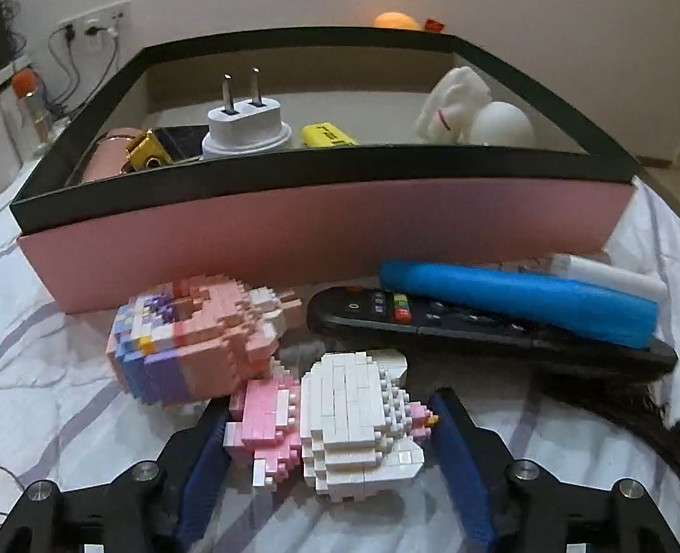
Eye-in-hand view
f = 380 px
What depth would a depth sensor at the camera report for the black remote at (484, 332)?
11 centimetres.
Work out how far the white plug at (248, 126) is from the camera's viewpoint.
14 centimetres.
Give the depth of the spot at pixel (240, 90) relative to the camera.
29 centimetres.
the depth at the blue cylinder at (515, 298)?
11 centimetres.
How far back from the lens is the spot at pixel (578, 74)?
144 centimetres.
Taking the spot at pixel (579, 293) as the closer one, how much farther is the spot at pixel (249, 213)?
2 centimetres.
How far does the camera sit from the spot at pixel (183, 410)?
11 centimetres.
